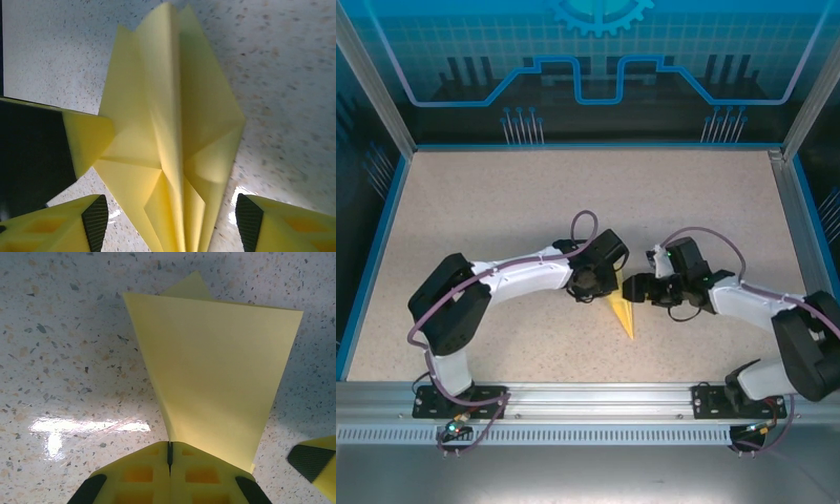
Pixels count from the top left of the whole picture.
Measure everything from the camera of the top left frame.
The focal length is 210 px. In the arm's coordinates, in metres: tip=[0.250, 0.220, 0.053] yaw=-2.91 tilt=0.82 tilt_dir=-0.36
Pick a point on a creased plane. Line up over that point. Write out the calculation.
Creased plane: pixel (168, 136)
Where the gripper would land: (218, 182)
Offset right in the picture ≈ -0.026 m
Offset up in the picture ≈ 0.028 m
Picture right, in the arm's axes = (cos(yaw), sin(yaw)) = (cos(-2.91), sin(-2.91)) = (-0.973, -0.230)
Picture up, in the arm's axes = (-sin(yaw), cos(yaw)) = (0.230, -0.973)
Move = offset right · picture right + offset up · picture up = -0.026 · (-0.973, -0.230) + 0.028 · (0.230, -0.973) = (0.032, -0.021) m
Target = tip + move = (0.250, 0.220) + (0.032, -0.021) = (0.282, 0.199) m
Distance to move = √(0.032² + (-0.021)²) = 0.038 m
Lined up to begin with (within 0.02 m)? 0.038 ≥ 0.02, so no
